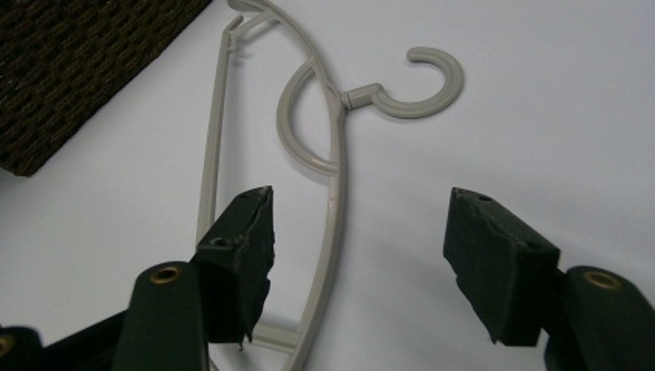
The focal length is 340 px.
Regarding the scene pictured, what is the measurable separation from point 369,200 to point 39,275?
0.277m

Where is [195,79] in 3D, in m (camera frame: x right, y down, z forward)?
(-0.134, -0.108, 0.341)

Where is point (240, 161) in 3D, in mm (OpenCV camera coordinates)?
(-67, -18, 259)

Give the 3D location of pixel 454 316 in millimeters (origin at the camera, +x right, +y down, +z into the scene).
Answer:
(60, 62, 157)

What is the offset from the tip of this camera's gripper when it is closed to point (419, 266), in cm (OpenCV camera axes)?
(3.9, 3.6, 6.2)

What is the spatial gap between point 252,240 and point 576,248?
0.499 ft

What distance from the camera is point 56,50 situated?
1.062 ft

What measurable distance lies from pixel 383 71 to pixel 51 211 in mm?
323

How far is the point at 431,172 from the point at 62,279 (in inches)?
11.35

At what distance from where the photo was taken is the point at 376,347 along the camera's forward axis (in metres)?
0.163

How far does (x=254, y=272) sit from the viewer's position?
3.15 inches

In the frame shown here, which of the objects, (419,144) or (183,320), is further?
(419,144)

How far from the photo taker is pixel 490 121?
0.202 m

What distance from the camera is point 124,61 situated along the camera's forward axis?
368 mm

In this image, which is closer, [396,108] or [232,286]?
[232,286]

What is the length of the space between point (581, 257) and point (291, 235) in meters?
0.150

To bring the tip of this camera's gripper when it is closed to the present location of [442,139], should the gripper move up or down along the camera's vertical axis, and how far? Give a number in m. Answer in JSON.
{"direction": "up", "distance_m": 0.035}

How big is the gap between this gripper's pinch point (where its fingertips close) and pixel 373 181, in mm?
100

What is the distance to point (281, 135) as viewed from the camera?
25.0 centimetres

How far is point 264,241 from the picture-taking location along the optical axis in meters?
0.089

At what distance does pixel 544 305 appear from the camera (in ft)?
0.233

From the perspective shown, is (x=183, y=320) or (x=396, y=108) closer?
(x=183, y=320)

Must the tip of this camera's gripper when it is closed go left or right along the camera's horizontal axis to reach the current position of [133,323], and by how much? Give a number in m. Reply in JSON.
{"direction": "left", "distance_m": 0.041}

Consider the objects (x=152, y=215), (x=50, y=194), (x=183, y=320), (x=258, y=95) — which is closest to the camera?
(x=183, y=320)

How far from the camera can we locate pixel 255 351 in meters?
0.183

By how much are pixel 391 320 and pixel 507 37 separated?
202 mm

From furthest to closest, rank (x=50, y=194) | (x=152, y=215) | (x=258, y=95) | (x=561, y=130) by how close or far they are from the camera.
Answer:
(x=50, y=194) > (x=258, y=95) > (x=152, y=215) > (x=561, y=130)
